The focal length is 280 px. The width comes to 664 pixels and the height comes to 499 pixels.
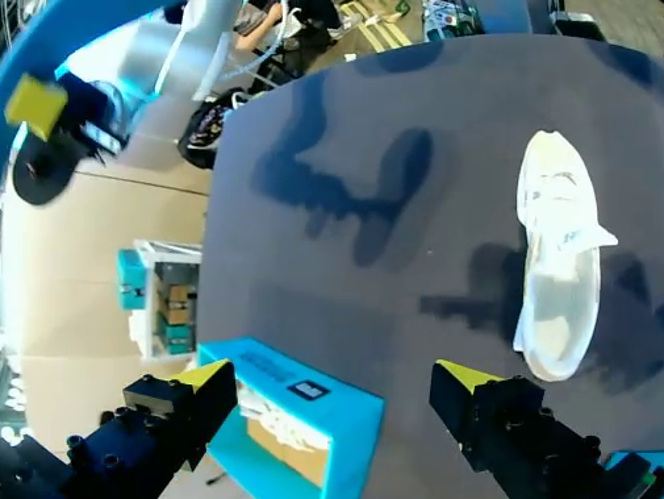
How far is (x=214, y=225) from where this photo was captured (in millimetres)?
770

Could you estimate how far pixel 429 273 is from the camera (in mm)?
381

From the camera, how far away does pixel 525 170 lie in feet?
0.87

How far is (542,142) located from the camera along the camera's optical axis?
238mm

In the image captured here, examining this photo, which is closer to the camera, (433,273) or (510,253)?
(510,253)

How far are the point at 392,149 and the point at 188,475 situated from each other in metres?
2.29

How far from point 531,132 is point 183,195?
2.25 metres

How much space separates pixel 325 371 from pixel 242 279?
314mm

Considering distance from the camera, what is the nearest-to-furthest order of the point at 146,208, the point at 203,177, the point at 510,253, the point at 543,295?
the point at 543,295
the point at 510,253
the point at 146,208
the point at 203,177

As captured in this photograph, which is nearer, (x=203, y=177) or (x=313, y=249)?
(x=313, y=249)

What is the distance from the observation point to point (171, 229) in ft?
6.45

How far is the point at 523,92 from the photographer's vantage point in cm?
29.5

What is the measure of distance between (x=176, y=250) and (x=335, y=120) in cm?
166.9

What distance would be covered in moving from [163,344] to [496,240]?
2159mm

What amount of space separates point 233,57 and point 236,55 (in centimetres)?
2.2

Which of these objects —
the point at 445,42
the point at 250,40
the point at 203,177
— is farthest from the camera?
the point at 203,177

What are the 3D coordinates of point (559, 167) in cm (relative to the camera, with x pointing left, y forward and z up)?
(-24.5, 21.7, 9.1)

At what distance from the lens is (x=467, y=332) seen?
1.102 feet

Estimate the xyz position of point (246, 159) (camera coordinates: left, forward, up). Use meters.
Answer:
(0.230, 0.699, 0.242)

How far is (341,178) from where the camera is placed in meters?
0.49

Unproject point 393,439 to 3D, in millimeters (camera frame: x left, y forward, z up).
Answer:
(-103, 379, -315)

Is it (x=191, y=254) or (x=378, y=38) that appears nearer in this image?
(x=378, y=38)

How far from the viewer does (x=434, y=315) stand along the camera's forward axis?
37.0cm
